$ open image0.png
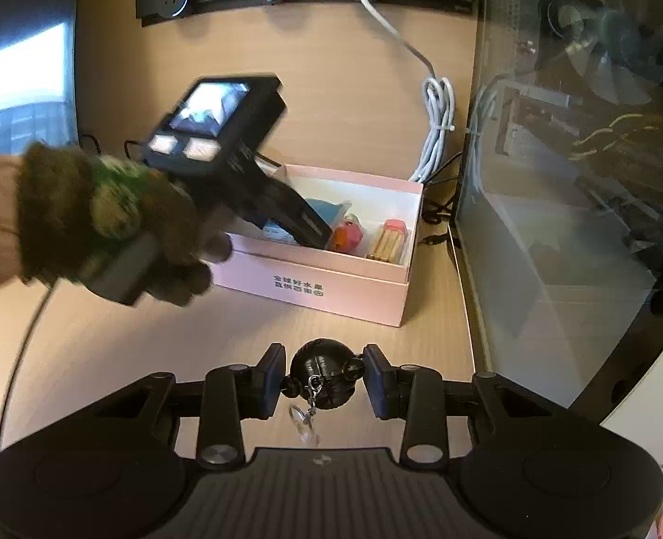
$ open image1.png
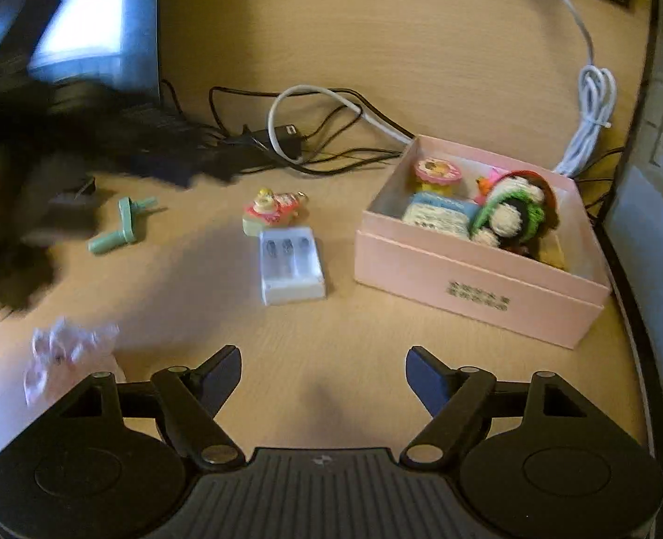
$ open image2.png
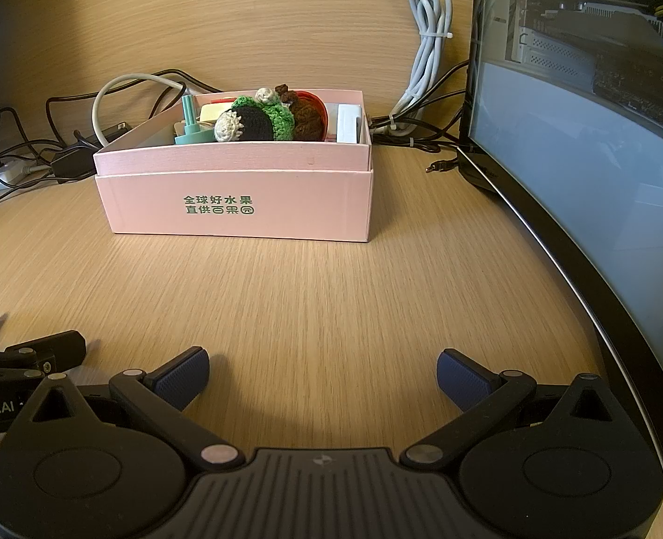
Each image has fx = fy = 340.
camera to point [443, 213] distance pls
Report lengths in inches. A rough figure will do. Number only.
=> 11
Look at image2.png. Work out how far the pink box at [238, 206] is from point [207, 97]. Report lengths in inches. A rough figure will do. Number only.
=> 8
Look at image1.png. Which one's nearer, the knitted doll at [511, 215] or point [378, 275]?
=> knitted doll at [511, 215]
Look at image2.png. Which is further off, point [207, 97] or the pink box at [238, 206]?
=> point [207, 97]
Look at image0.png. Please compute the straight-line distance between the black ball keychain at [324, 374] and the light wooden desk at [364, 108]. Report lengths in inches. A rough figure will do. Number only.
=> 16
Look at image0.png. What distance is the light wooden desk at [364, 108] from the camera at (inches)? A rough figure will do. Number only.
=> 18
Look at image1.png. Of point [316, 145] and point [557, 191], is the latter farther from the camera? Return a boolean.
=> False
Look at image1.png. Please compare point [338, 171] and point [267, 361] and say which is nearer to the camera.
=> point [267, 361]
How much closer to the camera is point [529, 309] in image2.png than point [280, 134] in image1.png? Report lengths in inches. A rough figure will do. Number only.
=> 11
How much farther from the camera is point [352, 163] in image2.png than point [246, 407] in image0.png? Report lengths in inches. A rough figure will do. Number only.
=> 4
